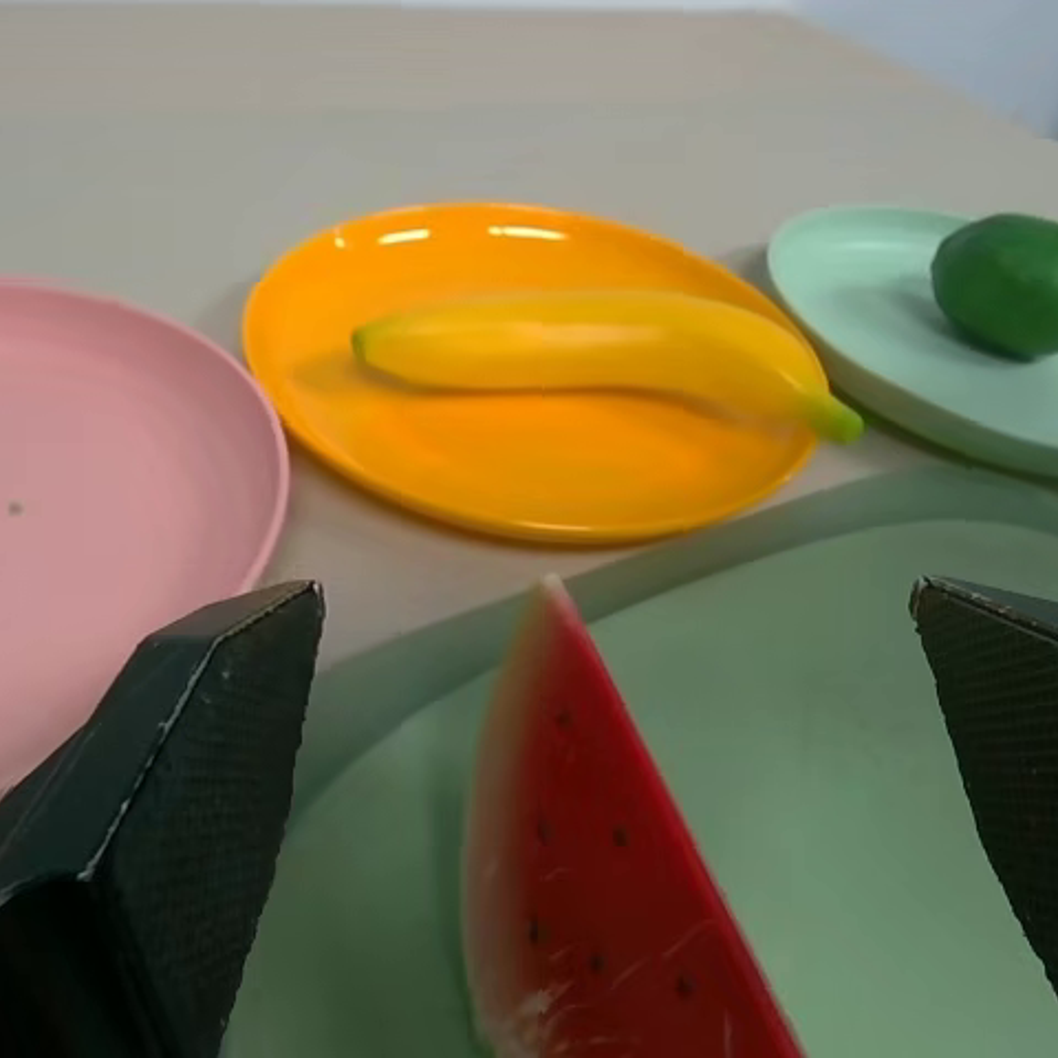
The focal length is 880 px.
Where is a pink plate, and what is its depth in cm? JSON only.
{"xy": [65, 468], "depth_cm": 24.0}
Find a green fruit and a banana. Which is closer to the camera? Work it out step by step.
Green fruit: at (1019, 287), depth ≈ 33.3 cm
Banana: at (686, 347), depth ≈ 28.7 cm
Compare the depths: 28.7 < 33.3
Closer: banana
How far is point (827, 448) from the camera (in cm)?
30.0
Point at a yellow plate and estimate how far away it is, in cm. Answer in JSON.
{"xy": [565, 468], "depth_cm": 26.8}
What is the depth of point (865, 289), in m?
0.390
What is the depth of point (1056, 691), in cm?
7.4
